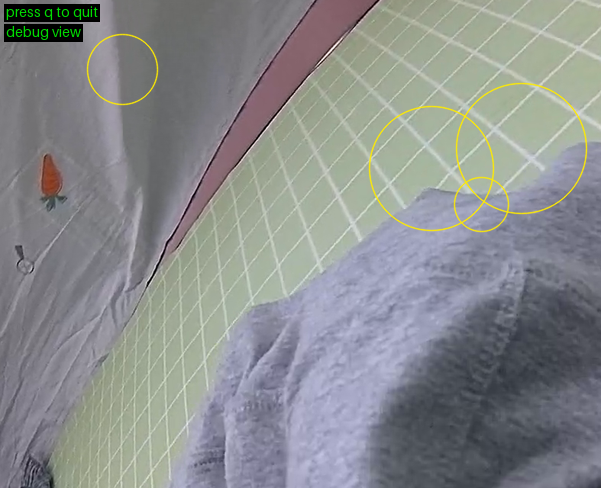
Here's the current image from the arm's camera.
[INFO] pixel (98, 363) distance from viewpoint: 81.3 cm
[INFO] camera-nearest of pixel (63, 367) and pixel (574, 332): Pixel (574, 332)
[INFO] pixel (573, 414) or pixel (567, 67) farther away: Pixel (567, 67)
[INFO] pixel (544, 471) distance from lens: 8.6 cm
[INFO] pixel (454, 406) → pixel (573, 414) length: 2.3 cm
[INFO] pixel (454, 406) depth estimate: 9.1 cm
